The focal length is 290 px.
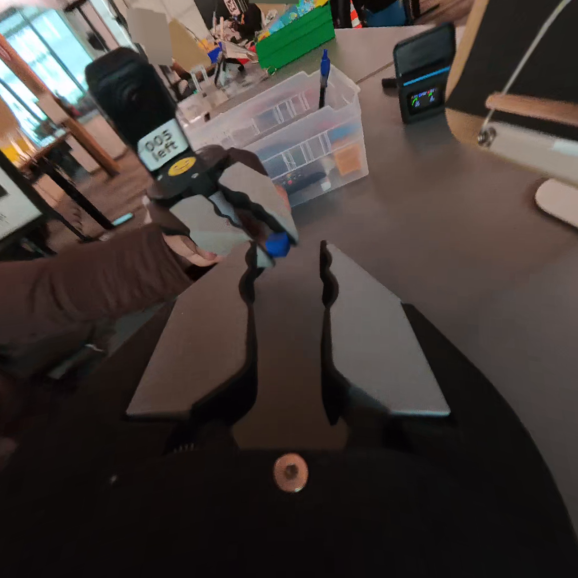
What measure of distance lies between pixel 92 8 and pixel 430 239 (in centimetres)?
721.2

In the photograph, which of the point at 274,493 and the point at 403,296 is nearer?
the point at 274,493

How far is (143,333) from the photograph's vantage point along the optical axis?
0.272 feet

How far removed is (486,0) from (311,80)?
0.313 meters

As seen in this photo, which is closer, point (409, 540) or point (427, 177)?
point (409, 540)

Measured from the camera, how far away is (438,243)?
10.18 inches

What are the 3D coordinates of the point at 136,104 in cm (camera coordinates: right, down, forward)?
(-10.7, -13.2, 20.0)

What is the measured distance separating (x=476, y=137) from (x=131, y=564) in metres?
0.266

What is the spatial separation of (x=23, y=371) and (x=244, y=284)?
58.1 centimetres

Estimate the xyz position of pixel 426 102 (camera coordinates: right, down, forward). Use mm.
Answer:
(186, -254, 379)

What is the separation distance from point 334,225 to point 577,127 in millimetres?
212

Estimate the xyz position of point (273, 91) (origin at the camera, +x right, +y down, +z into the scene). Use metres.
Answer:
(-0.024, -0.321, 0.453)

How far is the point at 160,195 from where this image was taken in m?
0.222

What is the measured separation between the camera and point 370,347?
79mm

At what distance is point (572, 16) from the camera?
14.2 cm

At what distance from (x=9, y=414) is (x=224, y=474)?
47.4 centimetres

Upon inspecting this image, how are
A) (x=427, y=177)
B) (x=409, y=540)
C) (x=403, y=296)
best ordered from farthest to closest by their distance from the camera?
1. (x=427, y=177)
2. (x=403, y=296)
3. (x=409, y=540)

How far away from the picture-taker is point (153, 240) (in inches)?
13.43

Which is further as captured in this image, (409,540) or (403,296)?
(403,296)

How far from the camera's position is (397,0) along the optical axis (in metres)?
3.210

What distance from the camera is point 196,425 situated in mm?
65

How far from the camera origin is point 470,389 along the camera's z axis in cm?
6.9

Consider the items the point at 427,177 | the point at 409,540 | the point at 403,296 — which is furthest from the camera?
the point at 427,177
